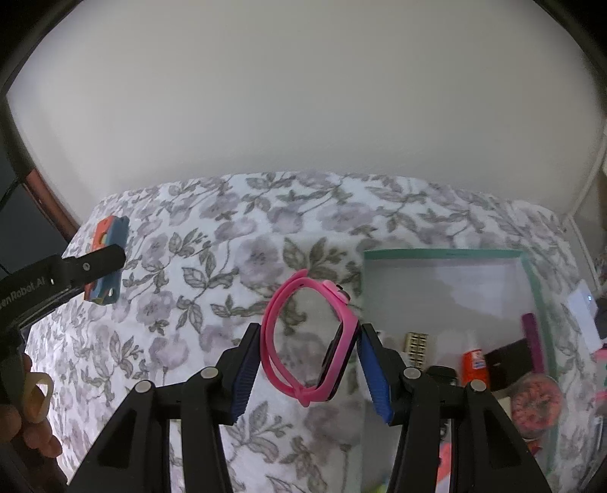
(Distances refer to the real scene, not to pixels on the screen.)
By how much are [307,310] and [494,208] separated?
0.35 meters

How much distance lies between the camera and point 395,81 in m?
0.24

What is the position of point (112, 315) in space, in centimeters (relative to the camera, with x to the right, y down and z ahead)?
(-32.1, 7.9, 27.8)

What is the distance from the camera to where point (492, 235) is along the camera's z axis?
0.26 m

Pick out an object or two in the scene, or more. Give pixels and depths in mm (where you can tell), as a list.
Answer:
- dark purple strip [533,341]
- orange tube [474,366]: 164 mm
- pink wristband watch [311,338]: 231 mm

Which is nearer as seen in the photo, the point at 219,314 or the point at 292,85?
the point at 219,314

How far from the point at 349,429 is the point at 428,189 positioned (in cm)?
35.2

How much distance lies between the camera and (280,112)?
0.32 m

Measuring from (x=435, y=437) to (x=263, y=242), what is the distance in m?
0.28

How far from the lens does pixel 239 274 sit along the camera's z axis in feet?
0.94

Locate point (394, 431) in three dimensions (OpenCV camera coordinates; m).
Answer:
(0.079, 0.150, 0.164)

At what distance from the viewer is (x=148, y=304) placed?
0.28 m

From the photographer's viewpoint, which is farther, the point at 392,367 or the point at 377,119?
the point at 377,119

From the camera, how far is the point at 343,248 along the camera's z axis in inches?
11.10

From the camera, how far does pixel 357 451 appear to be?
161 millimetres

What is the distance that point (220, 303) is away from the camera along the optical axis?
268 millimetres

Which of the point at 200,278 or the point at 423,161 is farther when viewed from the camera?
the point at 423,161

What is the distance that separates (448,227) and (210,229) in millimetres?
357
